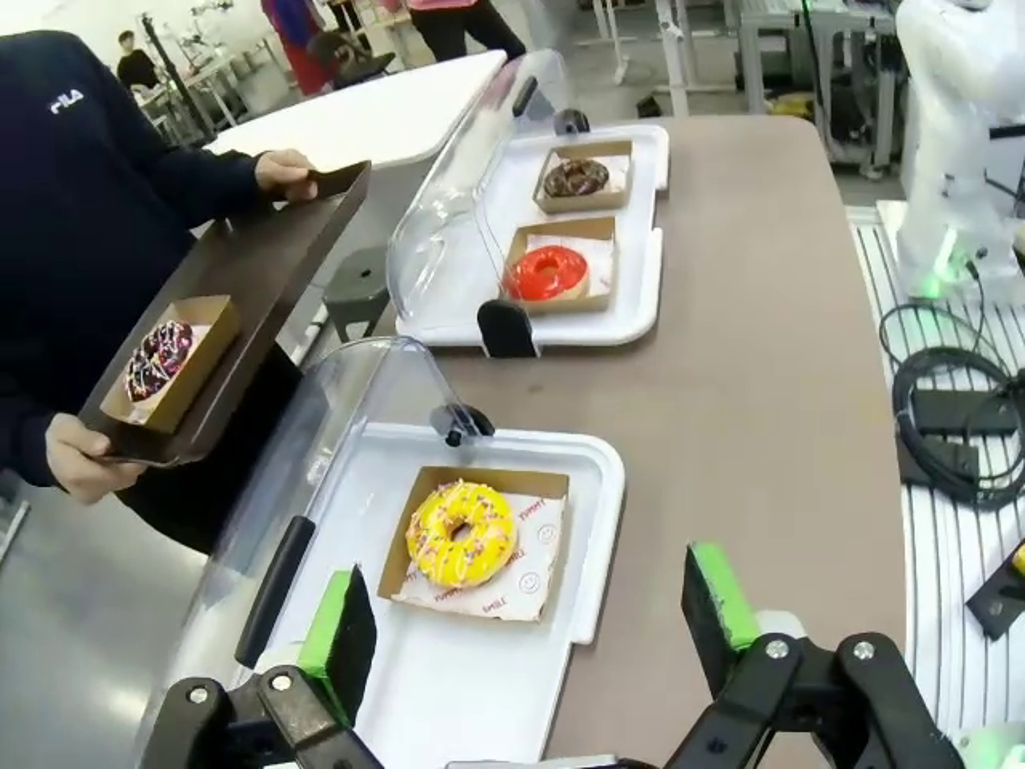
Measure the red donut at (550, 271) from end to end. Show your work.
Real size ≈ 8.8 cm
Edge pixels: (510, 273), (586, 273)
Size in the image = 586 − 510 = 76 px
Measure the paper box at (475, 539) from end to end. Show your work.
Real size ≈ 14.3 cm
Edge pixels: (396, 528), (560, 551)
Size in the image = √((560 − 396)² + (551 − 528)²) = 166 px
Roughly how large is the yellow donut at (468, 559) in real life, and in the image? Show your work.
Real size ≈ 8.9 cm
Edge pixels: (424, 573), (500, 497)
Size in the image = √((500 − 424)² + (573 − 497)²) = 107 px
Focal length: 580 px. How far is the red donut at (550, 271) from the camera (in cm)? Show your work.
Distance = focal length × real size ÷ size in the image = 580 × 8.8 ÷ 76 = 67.2 cm
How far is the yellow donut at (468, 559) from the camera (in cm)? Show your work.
Distance = focal length × real size ÷ size in the image = 580 × 8.9 ÷ 107 = 48.2 cm
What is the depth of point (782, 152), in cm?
74.9
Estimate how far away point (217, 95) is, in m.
3.64
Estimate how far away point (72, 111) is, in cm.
47.3
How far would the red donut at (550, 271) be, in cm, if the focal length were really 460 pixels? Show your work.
Distance = focal length × real size ÷ size in the image = 460 × 8.8 ÷ 76 = 53.3 cm
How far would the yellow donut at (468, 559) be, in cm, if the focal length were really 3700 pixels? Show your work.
Distance = focal length × real size ÷ size in the image = 3700 × 8.9 ÷ 107 = 307.8 cm
